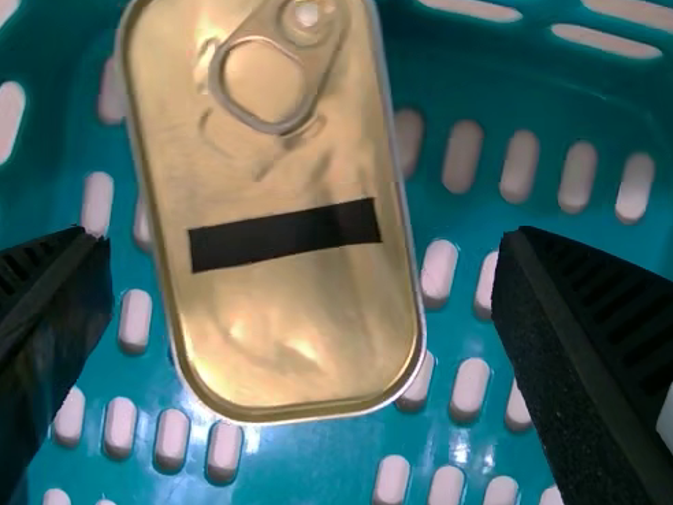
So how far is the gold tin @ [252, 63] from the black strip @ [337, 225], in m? 0.038 meters
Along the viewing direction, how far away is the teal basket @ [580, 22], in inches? 4.8 inches
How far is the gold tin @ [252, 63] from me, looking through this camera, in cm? 11.2 centimeters
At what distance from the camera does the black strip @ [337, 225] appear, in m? 0.110 meters
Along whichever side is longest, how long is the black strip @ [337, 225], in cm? 4.0 centimeters
